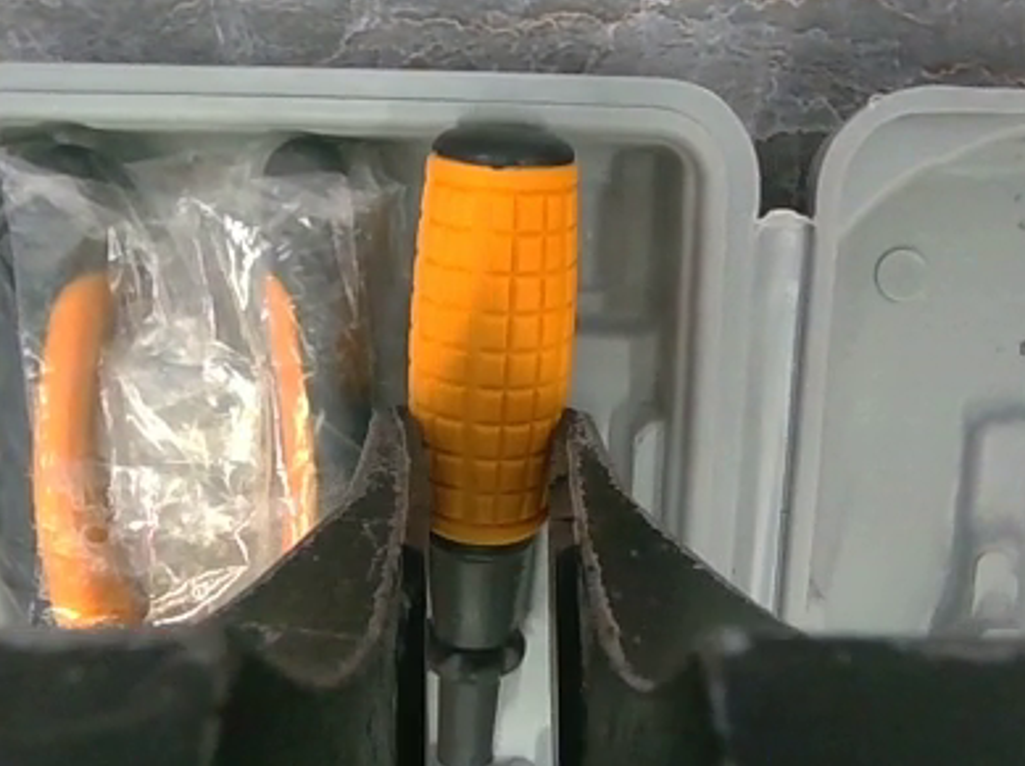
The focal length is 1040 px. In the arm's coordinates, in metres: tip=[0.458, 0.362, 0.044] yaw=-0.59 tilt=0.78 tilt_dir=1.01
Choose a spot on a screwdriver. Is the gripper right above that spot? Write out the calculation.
Screwdriver: pixel (494, 314)
Where the gripper would land: (494, 438)
Error right in the picture ≈ 0.001 m
Error up in the picture ≈ 0.021 m
Picture right, in the arm's axes = (cos(yaw), sin(yaw)) = (cos(-0.59), sin(-0.59)) = (0.831, -0.556)
Picture up, in the arm's axes = (-sin(yaw), cos(yaw)) = (0.556, 0.831)
Move = error right × picture right + error up × picture up = 0.001 × (0.831, -0.556) + 0.021 × (0.556, 0.831) = (0.013, 0.017) m
Target = tip + move = (0.458, 0.362) + (0.013, 0.017) = (0.471, 0.379) m
Distance to move = √(0.013² + 0.017²) = 0.021 m
Lined up (within 0.02 m)? 0.021 ≥ 0.02, so no
